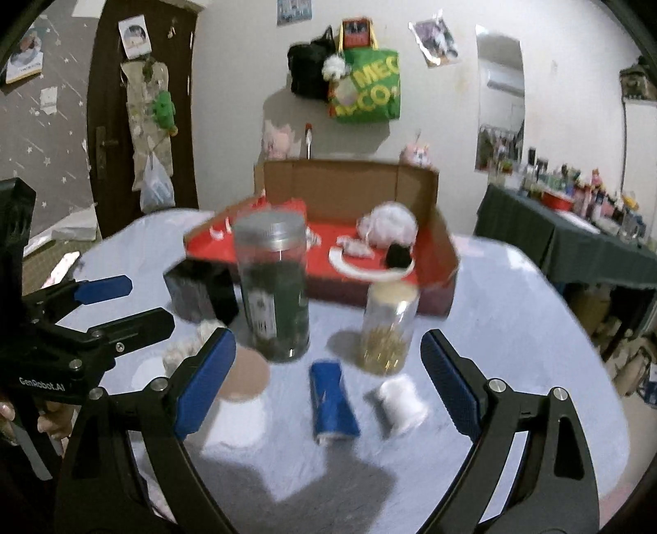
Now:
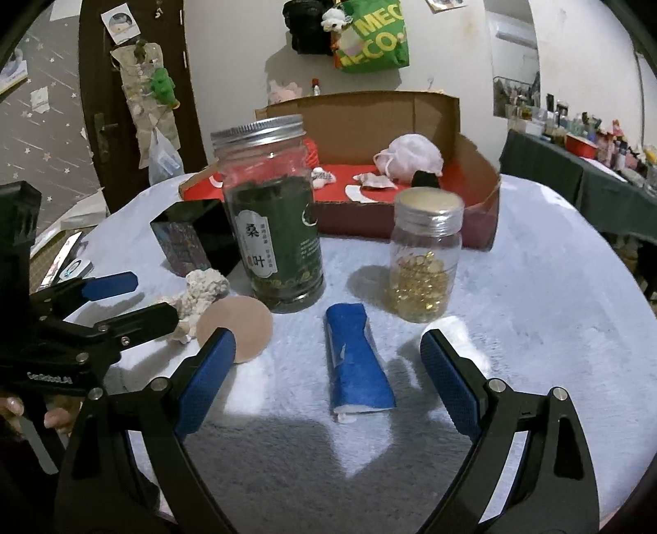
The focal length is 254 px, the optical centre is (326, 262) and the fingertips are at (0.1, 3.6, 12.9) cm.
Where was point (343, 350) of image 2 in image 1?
[324, 394]
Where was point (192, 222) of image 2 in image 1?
[204, 281]
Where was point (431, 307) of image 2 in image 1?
[390, 366]
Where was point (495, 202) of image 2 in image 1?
[452, 282]
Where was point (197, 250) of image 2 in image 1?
[206, 304]
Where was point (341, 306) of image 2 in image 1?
[322, 361]
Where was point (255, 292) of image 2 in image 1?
[255, 345]
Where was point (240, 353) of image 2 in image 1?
[245, 393]
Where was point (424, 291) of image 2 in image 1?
[385, 355]
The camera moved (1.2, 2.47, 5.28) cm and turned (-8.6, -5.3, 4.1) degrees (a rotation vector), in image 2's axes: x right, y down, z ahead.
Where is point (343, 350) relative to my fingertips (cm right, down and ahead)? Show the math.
In image 1: (324, 394)
Lens distortion: significant, but it mostly cancels in the depth
Corrected for the turn = (324, 394) rotated by (8.6, 5.3, -4.1) degrees = (355, 348)
Parallax in x = 355 - 343 = 12 px
Pixels from centre = 355 - 326 = 29 px
Depth = (focal length · move right - pixels from centre · move ahead) / parallax = (254 · 1.2 - 29 · 5.28) / 12 = (304.8 - 153.12) / 12 = 151.68 / 12 = 12.6 cm
Right of the camera ≈ 0.9 cm
Down from the camera ≈ 4.6 cm
From the fingertips = (right, down, depth) - fingertips = (0.9, 4.6, 12.6) - (0.1, 3.6, 12.9) = (0.8, 1.0, -0.3) cm
Between the fingers? yes
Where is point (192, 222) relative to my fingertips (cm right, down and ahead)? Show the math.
In image 1: (204, 281)
Lens distortion: too large to triangulate
Depth ≈ 17.4 cm
Right of the camera ≈ -10.3 cm
Down from the camera ≈ -3.1 cm
From the fingertips = (right, down, depth) - fingertips = (-10.3, -3.1, 17.4) - (0.1, 3.6, 12.9) = (-10.4, -6.7, 4.5) cm
Between the fingers? no
